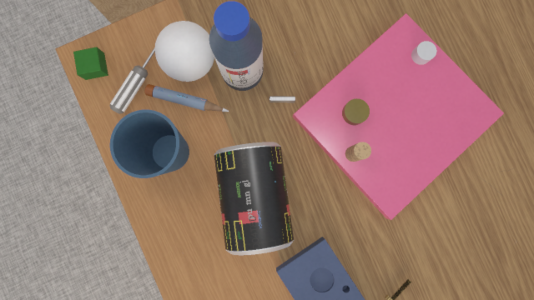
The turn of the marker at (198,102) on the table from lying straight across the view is 15°.
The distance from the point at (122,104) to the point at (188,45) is 4.5 inches.
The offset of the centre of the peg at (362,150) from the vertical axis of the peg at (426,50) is 5.7 inches.
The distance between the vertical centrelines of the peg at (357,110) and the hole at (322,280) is 7.6 inches.
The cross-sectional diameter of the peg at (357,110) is 1.1 inches.
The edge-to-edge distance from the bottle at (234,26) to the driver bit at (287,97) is 0.8 inches.
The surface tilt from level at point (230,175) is 31°.
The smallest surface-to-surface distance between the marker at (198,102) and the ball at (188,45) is 0.6 inches.
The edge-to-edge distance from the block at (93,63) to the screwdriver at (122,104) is 1.0 inches.
